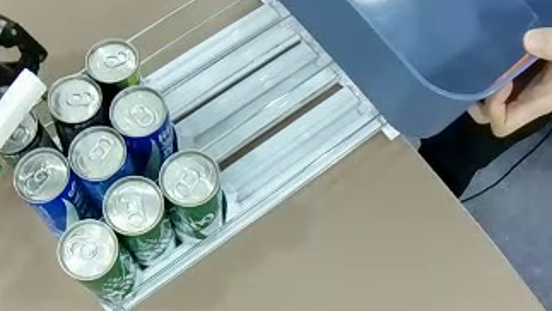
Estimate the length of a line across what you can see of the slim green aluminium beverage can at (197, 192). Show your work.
Actual span ≈ 4.4 cm
Endpoints: (169, 202), (219, 185)
Apparent span = √((219 - 169)² + (202 - 185)²) = 53 px
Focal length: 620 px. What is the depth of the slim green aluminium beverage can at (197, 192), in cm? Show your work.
Distance = focal length × actual span / apparent span = 620 × 4.4 / 53 = 51.5 cm
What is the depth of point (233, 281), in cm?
62.7
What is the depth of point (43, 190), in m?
0.519
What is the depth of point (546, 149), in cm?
160.3
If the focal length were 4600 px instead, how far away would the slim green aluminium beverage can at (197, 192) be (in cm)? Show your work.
Distance = focal length × actual span / apparent span = 4600 × 4.4 / 53 = 381.9 cm
